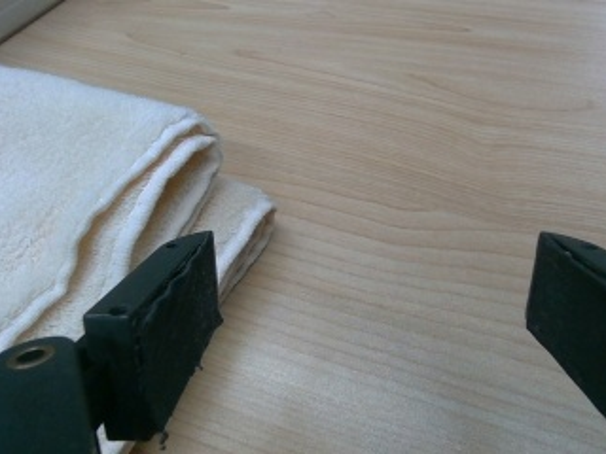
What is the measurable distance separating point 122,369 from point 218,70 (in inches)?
8.97

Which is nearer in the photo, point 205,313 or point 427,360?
point 205,313

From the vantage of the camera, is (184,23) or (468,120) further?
(184,23)

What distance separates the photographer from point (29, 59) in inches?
11.74

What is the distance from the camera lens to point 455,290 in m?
0.149

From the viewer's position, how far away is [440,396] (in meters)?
0.128

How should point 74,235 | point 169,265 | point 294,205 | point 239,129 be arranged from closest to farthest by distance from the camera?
point 169,265, point 74,235, point 294,205, point 239,129

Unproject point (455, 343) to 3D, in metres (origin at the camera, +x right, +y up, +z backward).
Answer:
(0.053, -0.040, -0.137)

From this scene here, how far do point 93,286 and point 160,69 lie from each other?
7.31 inches

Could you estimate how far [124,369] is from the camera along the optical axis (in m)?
0.067

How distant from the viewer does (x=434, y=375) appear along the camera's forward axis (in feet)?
0.434

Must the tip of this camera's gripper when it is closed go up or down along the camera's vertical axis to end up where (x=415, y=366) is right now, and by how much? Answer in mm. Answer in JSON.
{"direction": "down", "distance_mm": 40}

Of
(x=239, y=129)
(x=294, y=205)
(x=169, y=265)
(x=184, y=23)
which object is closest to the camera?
(x=169, y=265)

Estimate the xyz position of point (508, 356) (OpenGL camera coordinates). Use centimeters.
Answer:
(6.9, -4.3, -13.2)

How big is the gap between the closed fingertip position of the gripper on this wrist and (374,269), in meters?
0.051

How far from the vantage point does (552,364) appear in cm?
12.8

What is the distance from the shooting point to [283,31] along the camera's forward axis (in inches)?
11.02

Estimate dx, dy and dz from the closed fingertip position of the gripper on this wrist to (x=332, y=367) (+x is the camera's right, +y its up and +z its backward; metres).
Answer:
(-0.008, -0.041, -0.028)

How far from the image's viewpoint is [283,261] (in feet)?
0.552

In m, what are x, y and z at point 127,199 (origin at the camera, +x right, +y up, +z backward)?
(-0.055, 0.009, -0.135)

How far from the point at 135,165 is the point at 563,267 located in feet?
0.408

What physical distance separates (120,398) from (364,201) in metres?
0.132

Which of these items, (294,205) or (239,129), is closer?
(294,205)

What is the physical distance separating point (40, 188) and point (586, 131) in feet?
0.761

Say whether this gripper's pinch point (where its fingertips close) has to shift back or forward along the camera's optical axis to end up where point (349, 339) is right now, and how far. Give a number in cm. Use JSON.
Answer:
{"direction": "forward", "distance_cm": 3.3}

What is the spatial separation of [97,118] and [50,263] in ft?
0.181

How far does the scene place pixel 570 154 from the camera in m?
0.180
